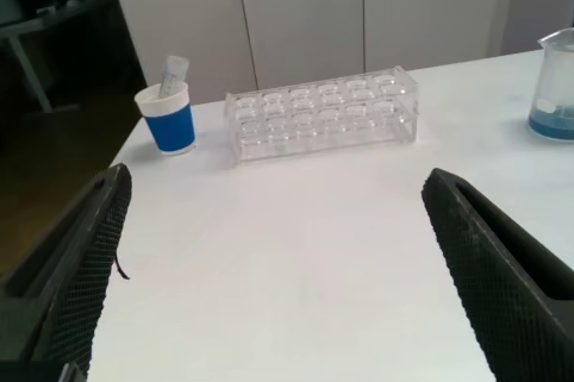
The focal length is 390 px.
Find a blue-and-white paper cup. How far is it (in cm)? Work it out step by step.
Position in the image: (167, 112)
Endpoints: (146, 122), (191, 115)
Apparent span = sqrt((191 - 146)^2 + (122 - 115)^2) = 46 px
Actual span: about 6.4 cm
Depth = focal length * actual span / apparent span = 390 * 6.4 / 46 = 54.3 cm
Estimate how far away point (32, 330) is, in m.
0.068
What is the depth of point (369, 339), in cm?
28.1
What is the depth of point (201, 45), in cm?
129.6
